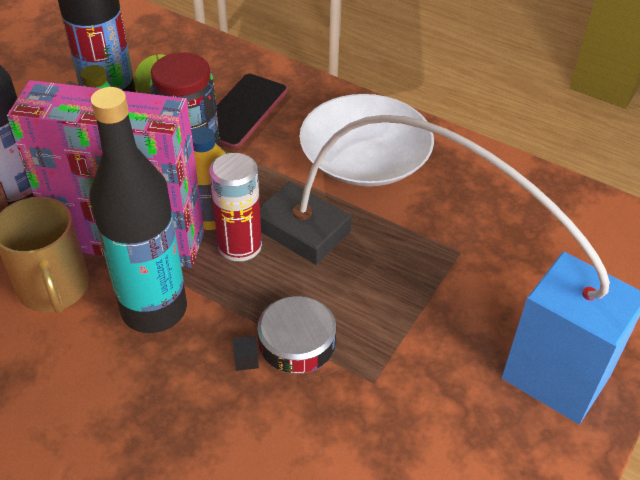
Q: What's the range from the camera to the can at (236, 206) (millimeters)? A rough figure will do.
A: 943 mm
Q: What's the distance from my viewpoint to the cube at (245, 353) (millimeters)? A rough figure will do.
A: 900 mm
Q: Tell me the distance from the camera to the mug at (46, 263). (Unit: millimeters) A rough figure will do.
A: 898 mm
